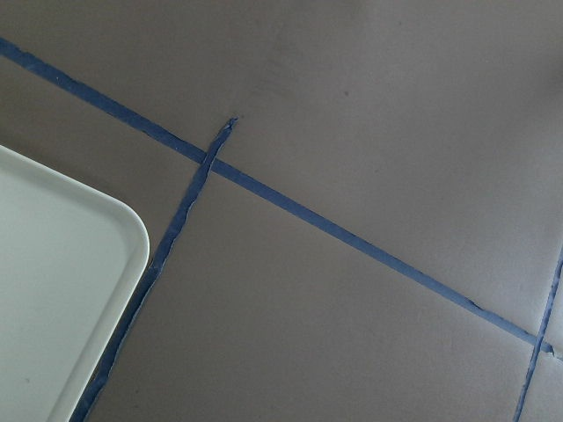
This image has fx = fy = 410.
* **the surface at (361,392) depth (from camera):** 34.9 cm
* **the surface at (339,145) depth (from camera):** 34.5 cm
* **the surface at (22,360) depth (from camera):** 24.8 cm
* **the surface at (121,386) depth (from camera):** 27.3 cm
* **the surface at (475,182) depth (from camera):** 40.7 cm
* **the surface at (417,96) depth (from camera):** 38.0 cm
